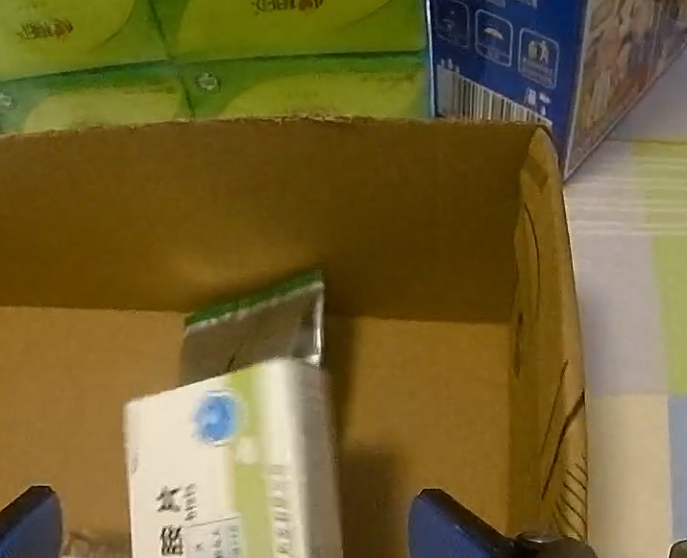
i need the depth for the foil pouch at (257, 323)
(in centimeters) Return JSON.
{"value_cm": 31.9}

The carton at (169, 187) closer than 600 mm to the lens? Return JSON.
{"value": true}

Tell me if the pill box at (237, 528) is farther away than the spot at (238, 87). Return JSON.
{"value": false}

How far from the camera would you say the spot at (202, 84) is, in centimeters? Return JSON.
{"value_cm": 37.5}

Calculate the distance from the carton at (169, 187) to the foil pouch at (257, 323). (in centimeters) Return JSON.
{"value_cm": 7.3}

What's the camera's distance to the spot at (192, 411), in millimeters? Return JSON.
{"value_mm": 234}

